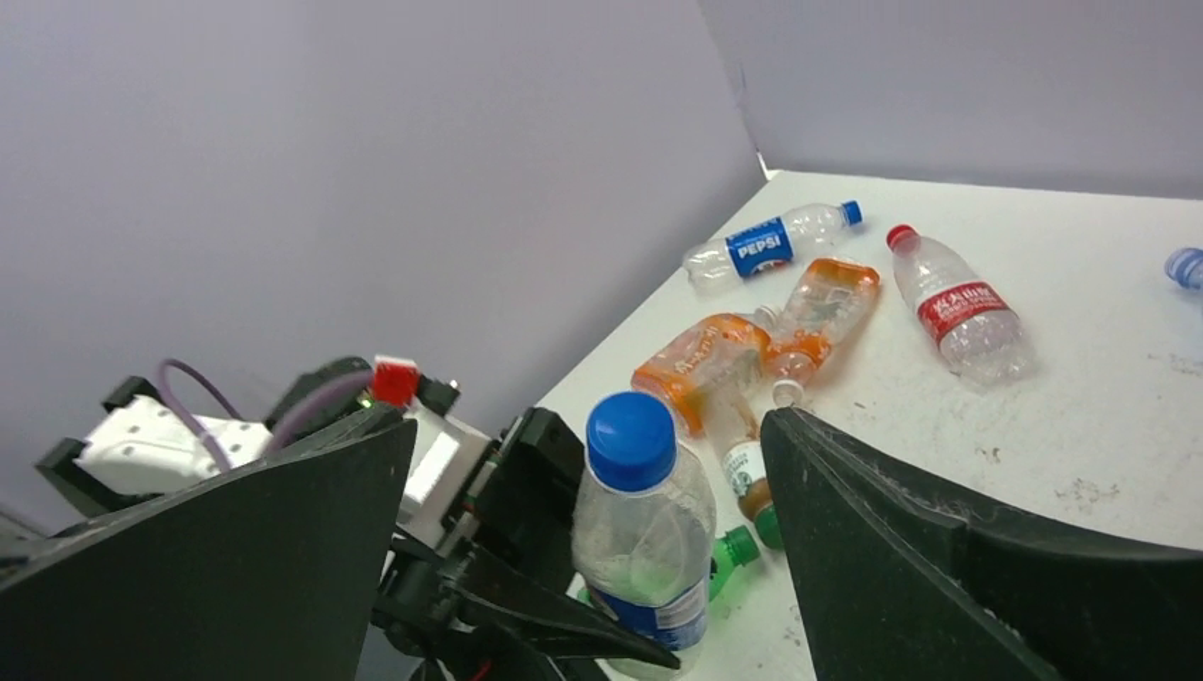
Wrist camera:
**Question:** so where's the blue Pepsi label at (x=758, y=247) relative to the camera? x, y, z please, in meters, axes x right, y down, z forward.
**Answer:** (0.209, -0.120, 0.801)

